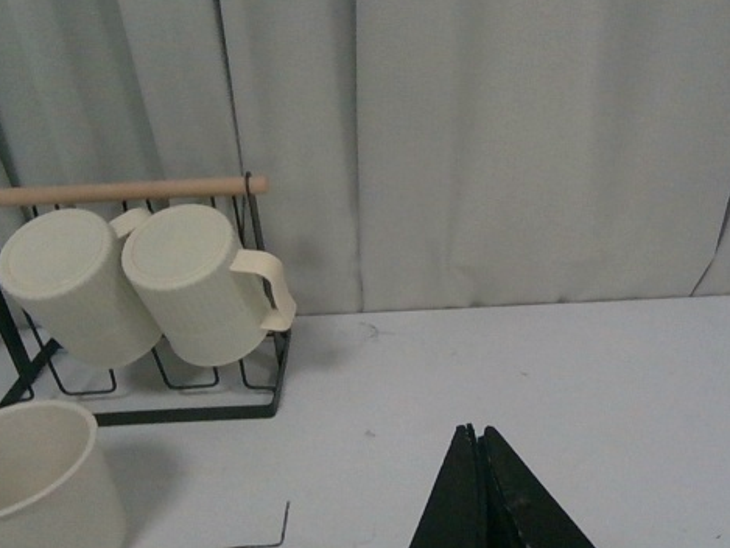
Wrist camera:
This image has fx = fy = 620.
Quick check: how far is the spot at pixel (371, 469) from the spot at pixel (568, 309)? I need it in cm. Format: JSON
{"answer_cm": 28.3}
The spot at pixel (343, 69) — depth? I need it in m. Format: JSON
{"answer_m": 0.486}
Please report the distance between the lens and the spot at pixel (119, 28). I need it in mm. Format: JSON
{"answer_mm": 474}
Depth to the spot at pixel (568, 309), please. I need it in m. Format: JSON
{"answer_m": 0.610}
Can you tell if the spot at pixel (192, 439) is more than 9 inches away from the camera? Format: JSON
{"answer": true}
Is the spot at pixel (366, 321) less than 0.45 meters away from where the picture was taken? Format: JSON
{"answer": false}
